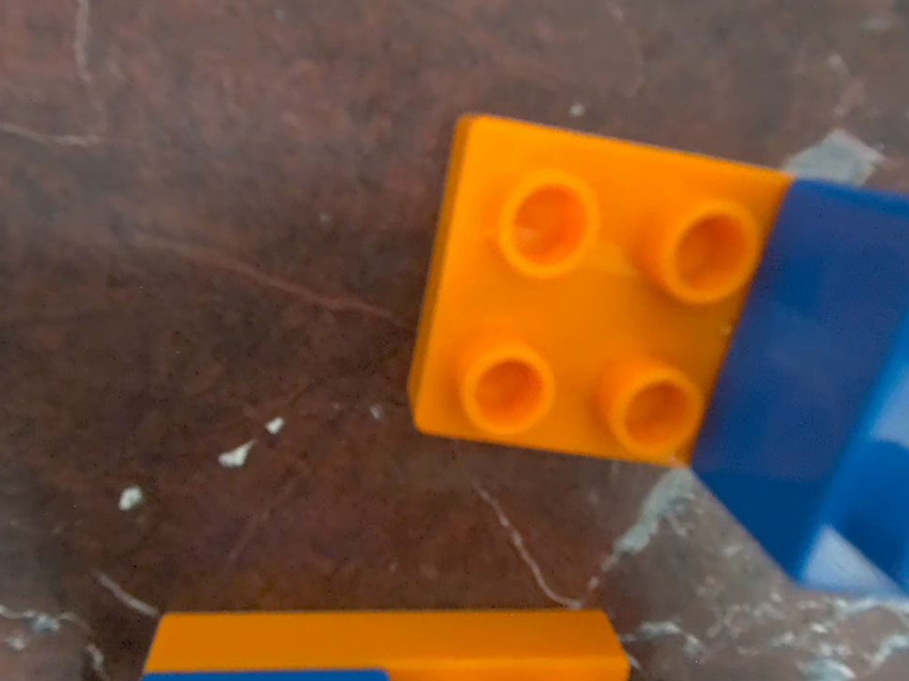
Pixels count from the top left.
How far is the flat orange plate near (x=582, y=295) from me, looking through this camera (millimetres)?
Approximately 65 mm
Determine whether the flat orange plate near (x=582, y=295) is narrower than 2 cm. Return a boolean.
False
